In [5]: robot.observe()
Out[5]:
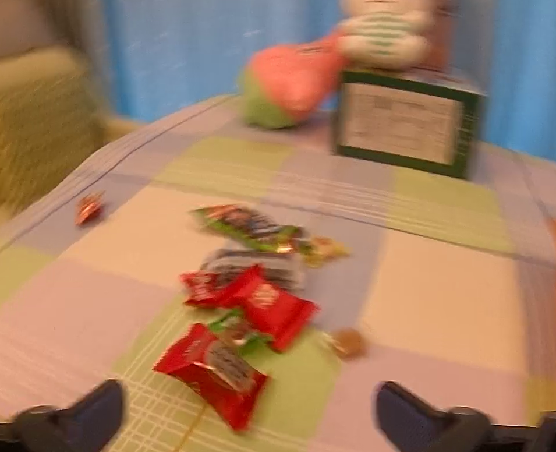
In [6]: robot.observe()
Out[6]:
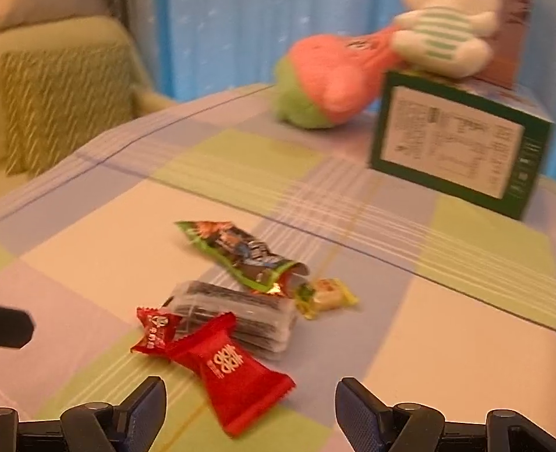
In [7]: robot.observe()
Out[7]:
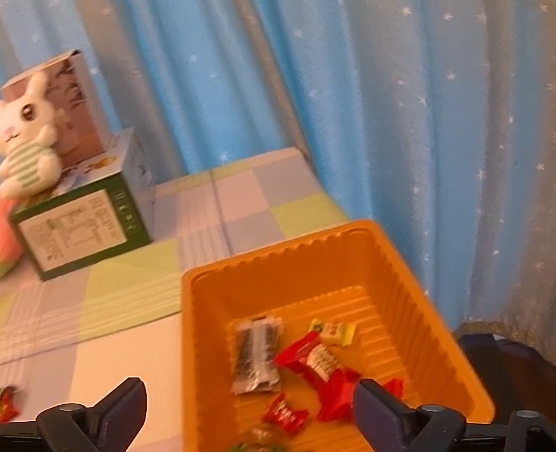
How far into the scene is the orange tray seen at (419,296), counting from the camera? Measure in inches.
13.8 inches
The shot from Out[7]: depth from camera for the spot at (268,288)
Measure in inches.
18.2 inches
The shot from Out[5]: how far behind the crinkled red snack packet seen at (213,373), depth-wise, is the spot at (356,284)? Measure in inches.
5.0 inches
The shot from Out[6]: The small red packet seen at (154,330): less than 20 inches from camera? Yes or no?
yes
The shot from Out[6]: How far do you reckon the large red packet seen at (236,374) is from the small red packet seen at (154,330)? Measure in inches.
2.5 inches
